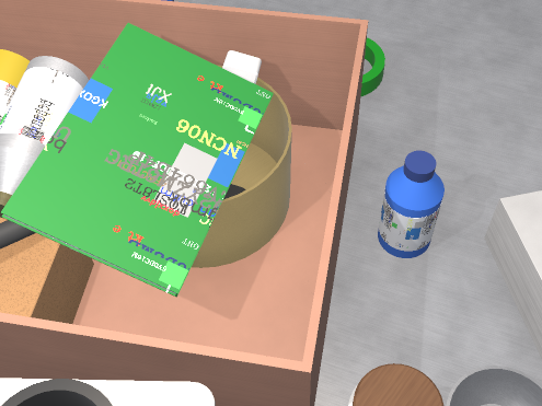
What's the camera depth reading for point 359,336? Tell me briefly.
=> 696 millimetres or so.
Quick one: depth of point 302,312? Answer in a sentence.
=> I'd say 711 millimetres.
Tell me which of point 257,93 and point 183,372 is more distant from the lens. Answer in a sentence.
=> My answer is point 257,93.
What's the camera depth reading for point 53,105? Tell me briefly.
=> Somewhere near 679 millimetres.
I'd like the distance from the camera to point 66,329. Answer in a sentence.
=> It's 523 millimetres away.
